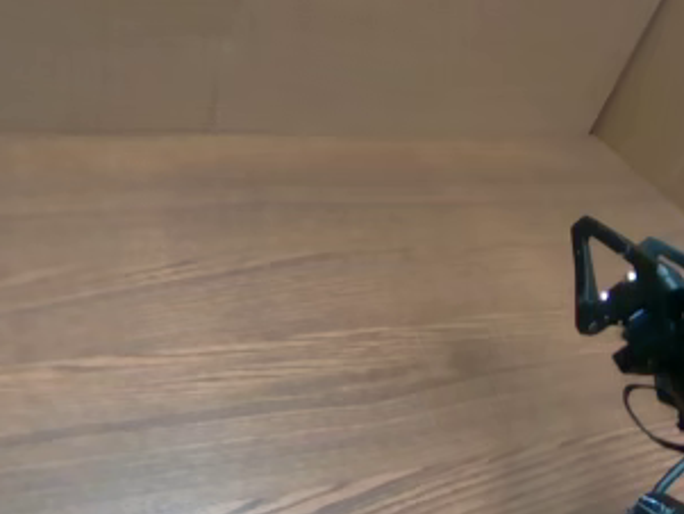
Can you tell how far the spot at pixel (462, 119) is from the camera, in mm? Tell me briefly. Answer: About 1147 millimeters from the camera.
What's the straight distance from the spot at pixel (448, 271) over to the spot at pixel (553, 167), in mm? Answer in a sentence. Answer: I'd say 382 millimeters.
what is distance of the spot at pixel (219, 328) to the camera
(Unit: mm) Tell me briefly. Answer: About 707 millimeters.
